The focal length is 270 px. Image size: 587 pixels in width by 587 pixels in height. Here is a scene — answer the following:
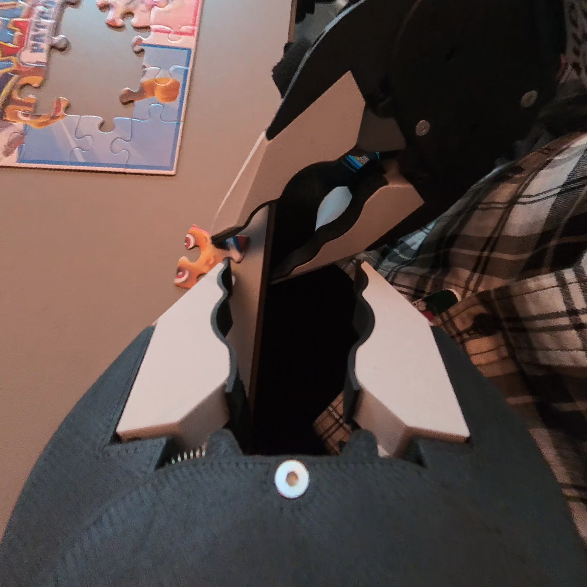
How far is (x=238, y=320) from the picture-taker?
5.97 inches

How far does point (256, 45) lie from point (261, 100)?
0.045 metres

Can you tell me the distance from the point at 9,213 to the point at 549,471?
10.32 inches

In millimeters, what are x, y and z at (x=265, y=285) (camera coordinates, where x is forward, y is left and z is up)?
(160, 17, 5)

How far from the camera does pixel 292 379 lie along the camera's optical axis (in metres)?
0.210

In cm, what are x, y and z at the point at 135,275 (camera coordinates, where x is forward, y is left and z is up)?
(15.7, 9.2, 1.0)

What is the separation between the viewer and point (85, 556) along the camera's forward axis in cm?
4.1

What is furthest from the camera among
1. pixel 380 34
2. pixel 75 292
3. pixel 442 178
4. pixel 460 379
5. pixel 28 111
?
pixel 28 111

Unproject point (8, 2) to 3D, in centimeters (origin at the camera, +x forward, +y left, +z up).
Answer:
(19.3, 20.5, 21.0)

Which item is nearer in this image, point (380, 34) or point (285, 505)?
point (285, 505)

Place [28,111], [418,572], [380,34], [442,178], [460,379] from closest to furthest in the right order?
[418,572]
[460,379]
[380,34]
[442,178]
[28,111]

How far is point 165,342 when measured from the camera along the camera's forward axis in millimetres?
84

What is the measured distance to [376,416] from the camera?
67 mm

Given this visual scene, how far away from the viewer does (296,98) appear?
0.106m

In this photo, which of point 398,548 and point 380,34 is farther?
point 380,34

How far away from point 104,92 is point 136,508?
24.0 cm

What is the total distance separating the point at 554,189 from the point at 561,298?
72mm

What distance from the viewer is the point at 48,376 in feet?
0.479

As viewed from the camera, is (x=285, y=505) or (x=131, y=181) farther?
(x=131, y=181)

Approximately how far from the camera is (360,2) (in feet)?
0.295

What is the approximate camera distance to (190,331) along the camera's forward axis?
0.088 m

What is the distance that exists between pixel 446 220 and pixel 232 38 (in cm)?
20.5

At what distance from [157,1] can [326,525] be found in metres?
0.307
